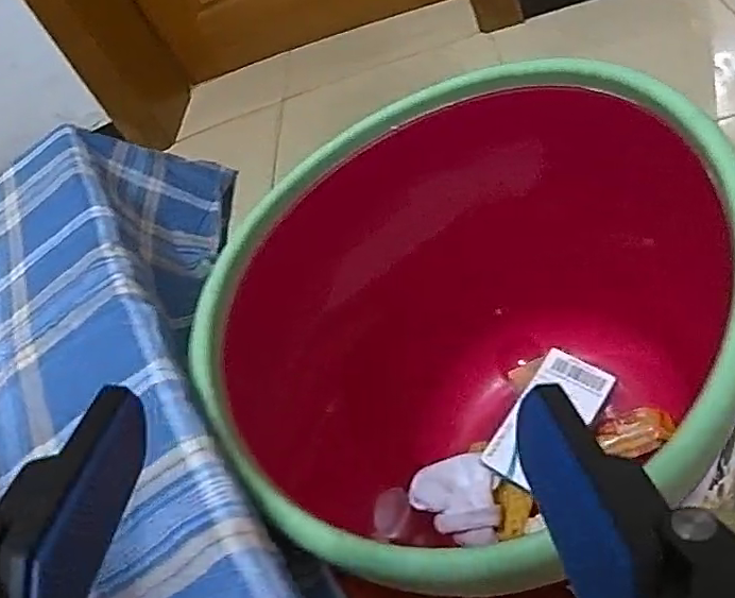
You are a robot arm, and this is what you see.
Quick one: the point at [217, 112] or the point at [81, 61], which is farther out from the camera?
the point at [217, 112]
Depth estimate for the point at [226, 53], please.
1.57 metres
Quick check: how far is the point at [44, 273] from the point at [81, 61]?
1.21 metres
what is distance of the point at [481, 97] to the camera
0.32 metres
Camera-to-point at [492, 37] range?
1.28 metres
